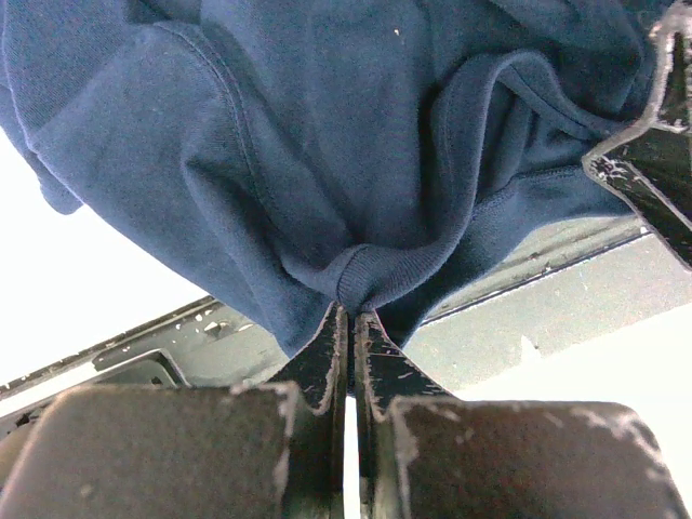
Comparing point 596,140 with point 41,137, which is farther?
point 596,140

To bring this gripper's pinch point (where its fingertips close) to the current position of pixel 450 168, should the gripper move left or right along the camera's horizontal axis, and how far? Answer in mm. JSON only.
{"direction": "right", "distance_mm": 41}

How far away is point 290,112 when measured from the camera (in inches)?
6.89

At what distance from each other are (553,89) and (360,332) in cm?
14.6

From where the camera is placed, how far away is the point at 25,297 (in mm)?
263

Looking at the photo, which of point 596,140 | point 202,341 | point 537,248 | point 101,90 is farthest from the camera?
point 202,341

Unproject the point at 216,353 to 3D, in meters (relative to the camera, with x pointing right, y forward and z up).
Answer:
(-0.086, 0.270, -0.059)

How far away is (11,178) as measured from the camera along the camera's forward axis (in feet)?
0.782

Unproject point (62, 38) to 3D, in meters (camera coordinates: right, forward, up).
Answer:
(-0.109, 0.157, 0.084)

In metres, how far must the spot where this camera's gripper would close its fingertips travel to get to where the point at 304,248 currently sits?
0.045

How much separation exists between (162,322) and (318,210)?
0.482ft

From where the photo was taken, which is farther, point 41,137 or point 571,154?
point 571,154

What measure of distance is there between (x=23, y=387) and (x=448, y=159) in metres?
0.309

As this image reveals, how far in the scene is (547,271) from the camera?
24.8 cm

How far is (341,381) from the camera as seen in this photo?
8.2 centimetres

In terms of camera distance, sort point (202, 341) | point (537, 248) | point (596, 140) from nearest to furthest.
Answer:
point (596, 140) → point (537, 248) → point (202, 341)

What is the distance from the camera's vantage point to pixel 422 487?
0.029m

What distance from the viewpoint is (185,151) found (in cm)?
16.6

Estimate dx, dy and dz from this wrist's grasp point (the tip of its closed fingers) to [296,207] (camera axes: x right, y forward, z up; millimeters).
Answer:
(-24, 32, 42)

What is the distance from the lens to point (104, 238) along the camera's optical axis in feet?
0.816

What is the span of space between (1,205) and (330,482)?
10.96 inches

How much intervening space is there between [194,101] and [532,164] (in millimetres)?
154

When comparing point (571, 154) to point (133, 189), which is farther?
point (571, 154)

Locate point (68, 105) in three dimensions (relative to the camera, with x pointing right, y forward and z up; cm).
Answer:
(-11.0, 16.2, 6.0)

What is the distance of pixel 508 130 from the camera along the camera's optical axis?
7.68 inches

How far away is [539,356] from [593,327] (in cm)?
3.7

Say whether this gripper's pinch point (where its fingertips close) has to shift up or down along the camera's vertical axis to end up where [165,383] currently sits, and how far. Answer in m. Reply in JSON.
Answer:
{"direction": "down", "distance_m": 0.061}
